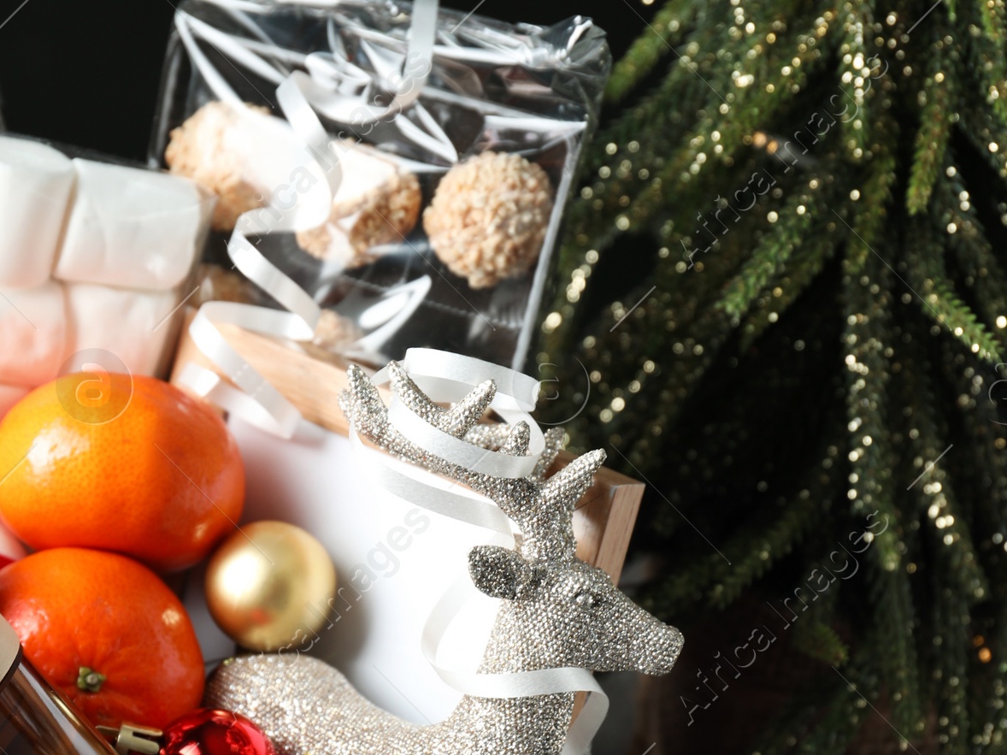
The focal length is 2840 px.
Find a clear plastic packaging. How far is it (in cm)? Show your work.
Position in the image: (388, 148)
Endpoints: (171, 41), (552, 242)
Apparent size = √((552 - 171)² + (242 - 41)²) = 431 px
True size ≈ 11.2 cm
Distance = focal length × true size / apparent size = 2840 × 11.2 / 431 = 73.8 cm
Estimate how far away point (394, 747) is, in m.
0.651
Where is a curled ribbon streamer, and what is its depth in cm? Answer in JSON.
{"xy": [579, 736], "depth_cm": 64.8}
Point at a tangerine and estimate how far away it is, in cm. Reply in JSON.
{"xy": [118, 469], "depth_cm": 67.0}
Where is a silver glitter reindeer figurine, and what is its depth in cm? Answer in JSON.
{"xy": [483, 739], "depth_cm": 63.6}
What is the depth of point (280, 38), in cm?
75.7
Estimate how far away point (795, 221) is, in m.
0.712
